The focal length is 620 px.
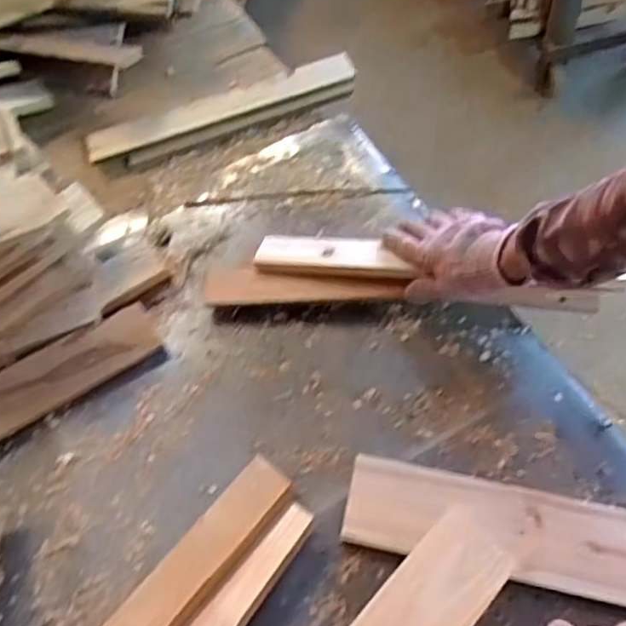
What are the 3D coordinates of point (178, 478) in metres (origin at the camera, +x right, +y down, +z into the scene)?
(-0.139, 0.170, 0.672)

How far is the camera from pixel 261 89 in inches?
35.77

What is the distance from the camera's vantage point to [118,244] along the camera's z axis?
2.805 ft

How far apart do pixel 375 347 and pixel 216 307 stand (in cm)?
19.7

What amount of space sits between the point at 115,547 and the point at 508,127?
1.514m

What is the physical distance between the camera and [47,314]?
76.0 centimetres

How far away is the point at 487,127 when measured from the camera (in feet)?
5.582

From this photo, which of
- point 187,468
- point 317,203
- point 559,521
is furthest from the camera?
point 317,203

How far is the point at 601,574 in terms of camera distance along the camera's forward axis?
1.835 feet

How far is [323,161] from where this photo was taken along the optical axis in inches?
33.89

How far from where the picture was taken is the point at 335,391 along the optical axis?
0.698m

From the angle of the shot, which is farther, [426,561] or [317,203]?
[317,203]

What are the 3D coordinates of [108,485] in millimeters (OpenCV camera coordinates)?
(-211, 176, 672)

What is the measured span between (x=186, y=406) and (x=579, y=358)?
3.317ft

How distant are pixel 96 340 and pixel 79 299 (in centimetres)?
6.6

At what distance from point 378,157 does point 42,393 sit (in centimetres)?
51.7

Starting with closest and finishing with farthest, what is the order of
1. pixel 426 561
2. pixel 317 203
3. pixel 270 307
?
pixel 426 561 < pixel 270 307 < pixel 317 203

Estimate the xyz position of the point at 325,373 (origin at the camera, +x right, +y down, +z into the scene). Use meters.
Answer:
(0.016, 0.066, 0.709)

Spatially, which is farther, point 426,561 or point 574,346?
point 574,346

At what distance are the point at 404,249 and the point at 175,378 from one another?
11.84 inches

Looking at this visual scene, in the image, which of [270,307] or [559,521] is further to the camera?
[270,307]

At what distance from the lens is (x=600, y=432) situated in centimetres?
62.8

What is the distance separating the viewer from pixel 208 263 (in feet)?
2.621
